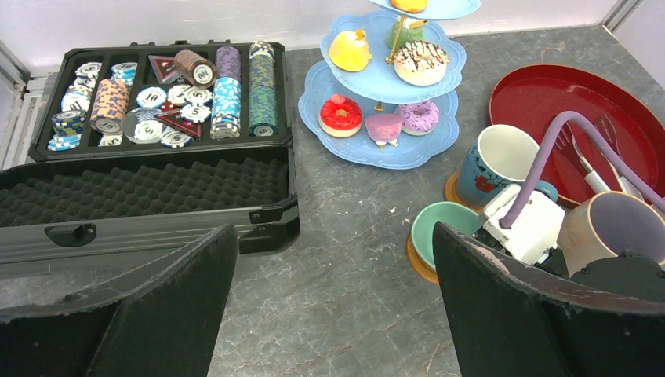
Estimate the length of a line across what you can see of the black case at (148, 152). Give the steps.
Actual size ≈ 31.2 cm
Opposite edges: (34, 163), (290, 139)
Apparent size = √((290 − 34)² + (163 − 139)²) = 257 px
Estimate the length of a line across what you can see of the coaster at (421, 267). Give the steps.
Actual size ≈ 6.0 cm
Opposite edges: (406, 243), (433, 283)
Apparent size = √((433 − 406)² + (283 − 243)²) = 48 px
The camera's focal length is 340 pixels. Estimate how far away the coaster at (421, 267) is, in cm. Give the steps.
Distance from the camera = focal length × actual size ÷ apparent size = 340 × 6.0 ÷ 48 = 42.5 cm
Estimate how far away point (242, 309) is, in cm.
40.2
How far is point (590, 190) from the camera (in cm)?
51.4
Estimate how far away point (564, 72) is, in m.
0.619
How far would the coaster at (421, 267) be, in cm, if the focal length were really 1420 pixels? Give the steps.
Distance from the camera = focal length × actual size ÷ apparent size = 1420 × 6.0 ÷ 48 = 177.5 cm
